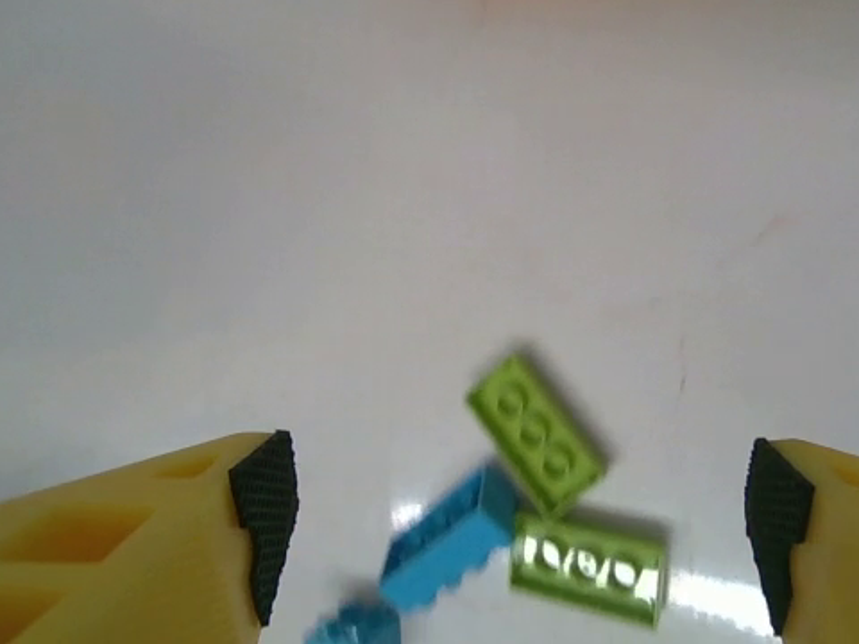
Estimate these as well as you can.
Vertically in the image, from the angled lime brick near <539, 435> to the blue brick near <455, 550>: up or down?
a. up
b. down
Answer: b.
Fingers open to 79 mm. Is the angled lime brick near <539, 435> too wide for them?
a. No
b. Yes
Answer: a.
